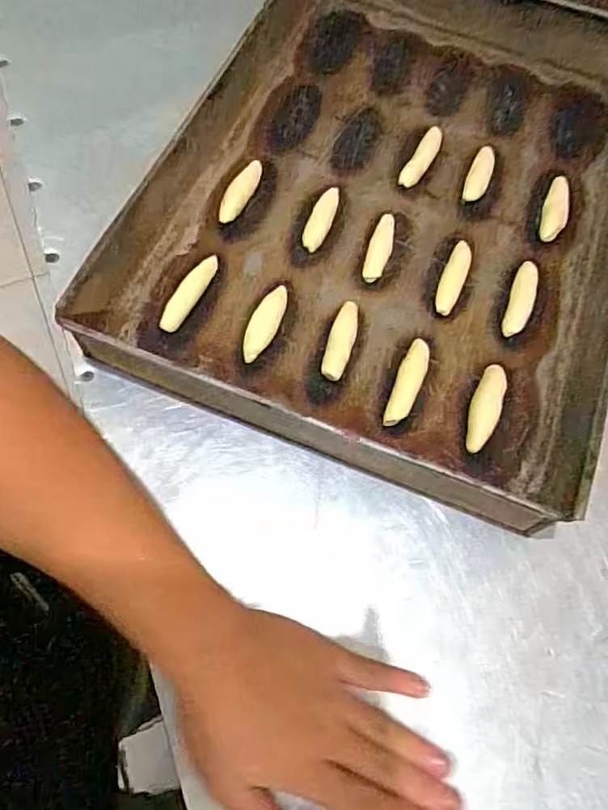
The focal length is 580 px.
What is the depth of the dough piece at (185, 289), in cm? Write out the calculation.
Endpoints: (214, 254), (162, 331)
Physical size ≈ 7.3 cm
Size in pixels = √((214 - 162)² + (331 - 254)²) = 93 px
Depth = focal length · physical size / size in pixels = 580 · 7.3 / 93 = 45.5 cm
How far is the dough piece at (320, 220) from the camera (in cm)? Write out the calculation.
Endpoints: (336, 186), (307, 252)
Physical size ≈ 6.1 cm
Size in pixels = √((336 - 307)² + (252 - 186)²) = 72 px
Depth = focal length · physical size / size in pixels = 580 · 6.1 / 72 = 49.1 cm
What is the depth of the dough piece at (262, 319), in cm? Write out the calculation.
Endpoints: (281, 284), (246, 363)
Physical size ≈ 6.7 cm
Size in pixels = √((281 - 246)² + (363 - 284)²) = 86 px
Depth = focal length · physical size / size in pixels = 580 · 6.7 / 86 = 45.2 cm
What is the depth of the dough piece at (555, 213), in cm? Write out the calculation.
Endpoints: (560, 175), (550, 242)
Physical size ≈ 5.9 cm
Size in pixels = √((560 - 550)² + (242 - 175)²) = 68 px
Depth = focal length · physical size / size in pixels = 580 · 5.9 / 68 = 50.3 cm
